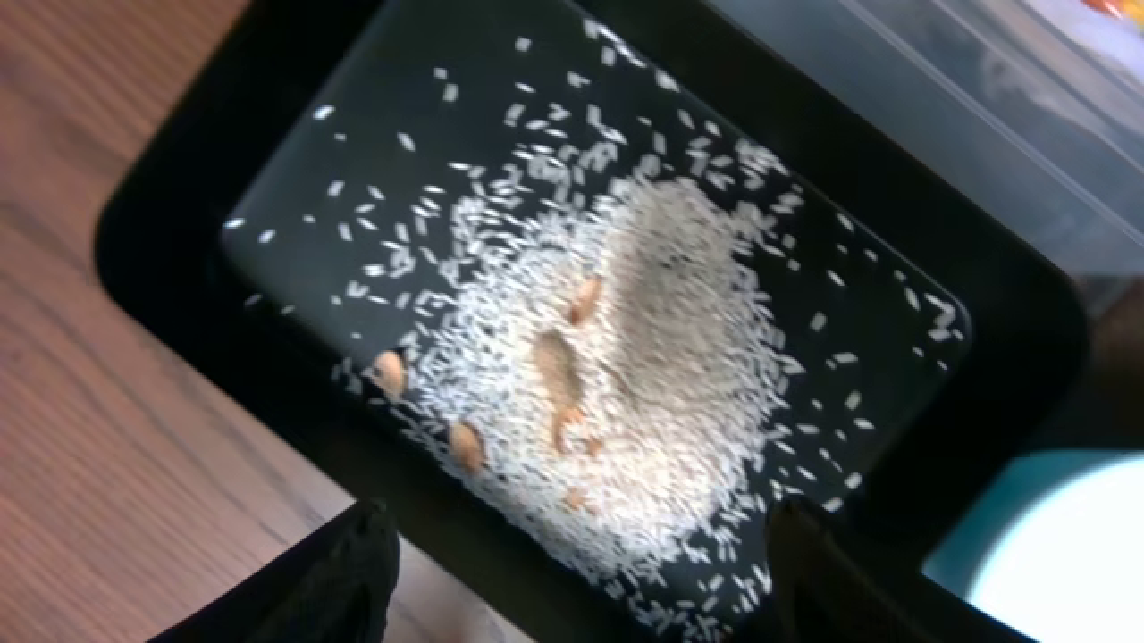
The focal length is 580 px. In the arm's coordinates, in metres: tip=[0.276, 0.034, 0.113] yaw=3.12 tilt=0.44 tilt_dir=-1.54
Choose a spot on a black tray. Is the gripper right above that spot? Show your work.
Black tray: pixel (926, 465)
Spot straight below the gripper: (582, 410)
Error right in the image ≈ 0.117 m
Error up in the image ≈ -0.014 m
Image right, in the arm's axes = (cos(yaw), sin(yaw)) = (cos(3.12), sin(3.12)) = (-1.000, 0.022)
Image up, in the arm's axes = (-sin(yaw), cos(yaw)) = (-0.022, -1.000)
Move = error right × image right + error up × image up = 0.117 × (-1.000, 0.022) + (-0.014) × (-0.022, -1.000) = (-0.117, 0.017) m
Goal = tip + move = (0.276, 0.034) + (-0.117, 0.017) = (0.159, 0.051) m
Length of the move = √((-0.117)² + 0.017²) = 0.118 m
Lined up (within 0.02 m)? 0.118 ≥ 0.02, so no
